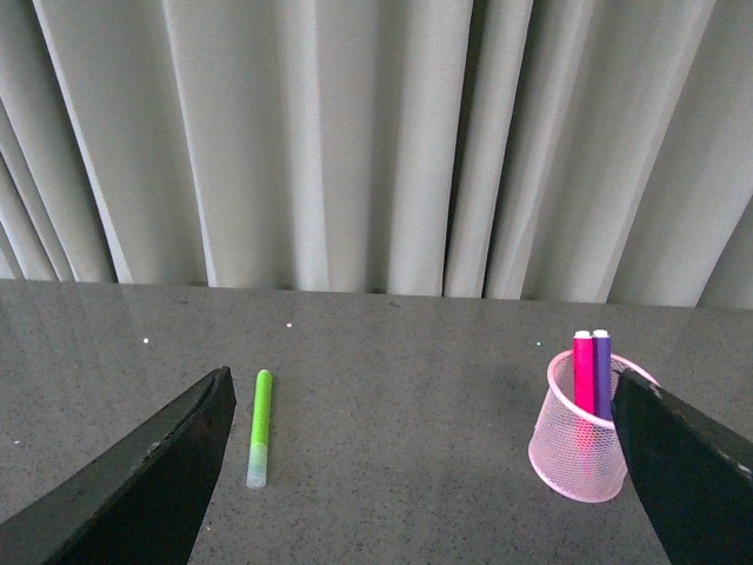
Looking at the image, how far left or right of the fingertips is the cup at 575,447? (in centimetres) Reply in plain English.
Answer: With respect to the gripper tips, the lateral displacement of the cup at 575,447 is 15.0cm right.
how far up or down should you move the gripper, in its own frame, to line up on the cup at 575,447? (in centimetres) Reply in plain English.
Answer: In the gripper's frame, the vertical correction needed to align with the cup at 575,447 is 22.6cm down.
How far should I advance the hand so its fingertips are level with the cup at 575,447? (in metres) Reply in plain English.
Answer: Along the tool axis, the cup at 575,447 sits beyond the tool tip by 0.181m.
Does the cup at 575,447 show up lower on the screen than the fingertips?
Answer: Yes.
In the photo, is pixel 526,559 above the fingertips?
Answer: No.
